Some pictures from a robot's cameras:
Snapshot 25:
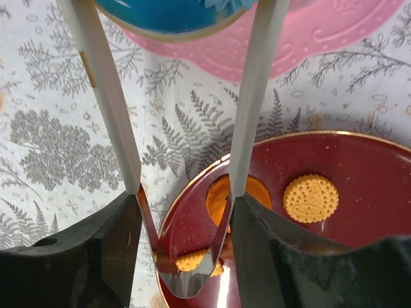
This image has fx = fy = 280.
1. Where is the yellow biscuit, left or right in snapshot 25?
right
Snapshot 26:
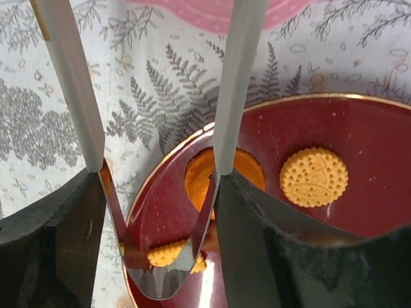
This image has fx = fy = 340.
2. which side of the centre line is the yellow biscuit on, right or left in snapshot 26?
right
